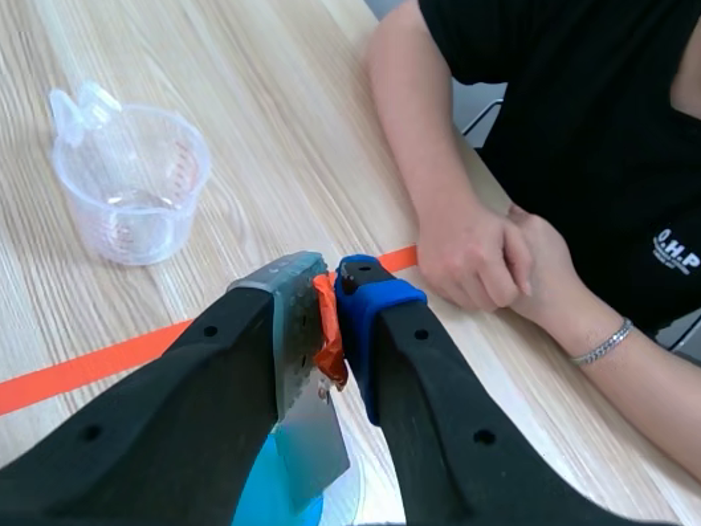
- Depth to point <98, 154>, please. Give it in inches.
= 15.0
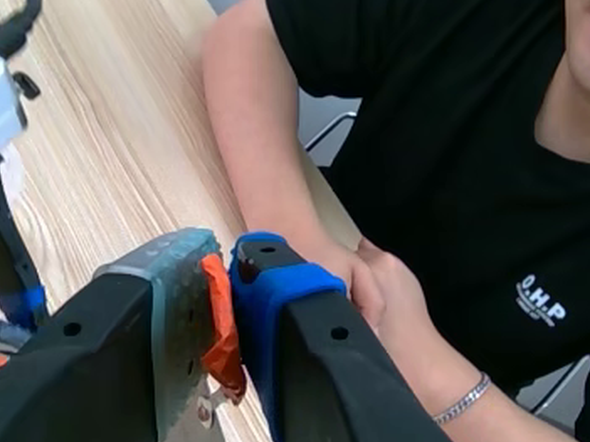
- Depth to point <377, 204>, please. Give it in inches.
= 26.7
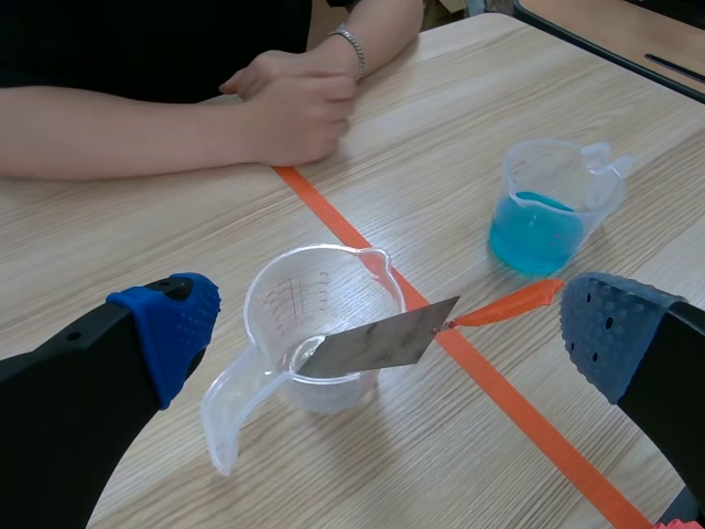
- Depth to point <55, 323>, please. Give it in inches.
= 13.2
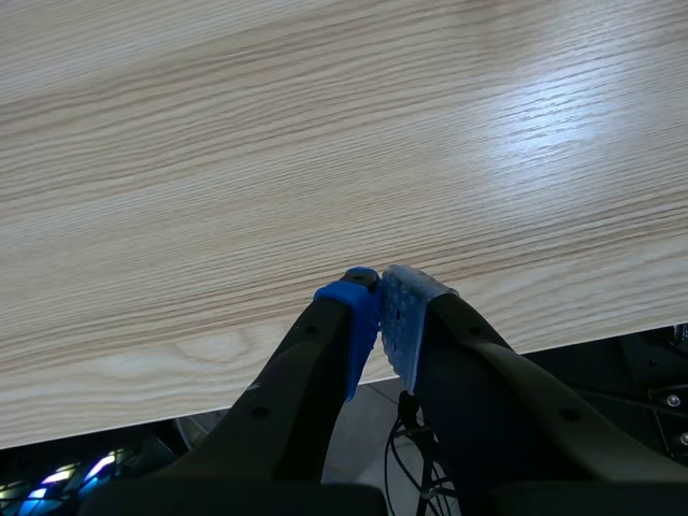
- Depth to point <47, 224>, please. Give it in inches.
= 9.2
